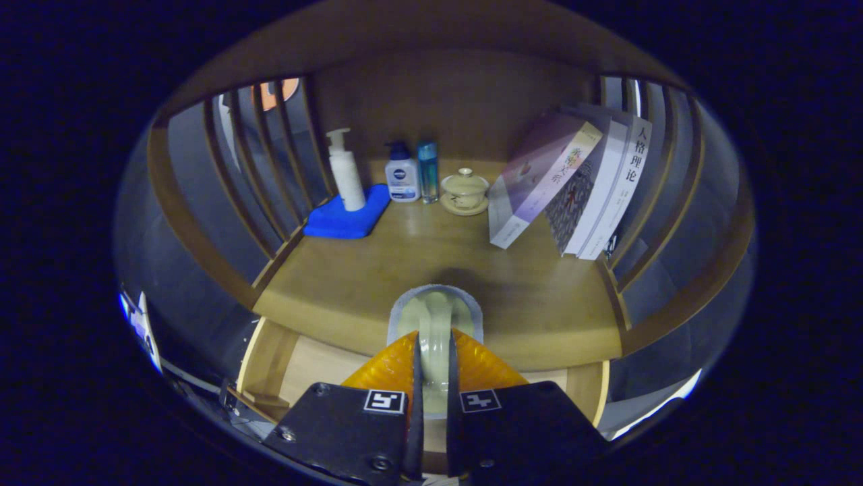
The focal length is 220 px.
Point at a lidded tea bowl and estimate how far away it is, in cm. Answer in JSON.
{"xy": [464, 191], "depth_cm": 34.3}
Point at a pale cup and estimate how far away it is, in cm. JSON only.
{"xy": [435, 331], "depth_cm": 13.4}
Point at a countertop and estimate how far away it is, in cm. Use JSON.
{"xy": [539, 303], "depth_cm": 24.2}
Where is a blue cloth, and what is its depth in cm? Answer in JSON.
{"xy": [347, 219], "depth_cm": 35.2}
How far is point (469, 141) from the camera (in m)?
0.341
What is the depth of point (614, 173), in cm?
17.7
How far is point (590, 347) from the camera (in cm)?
18.2
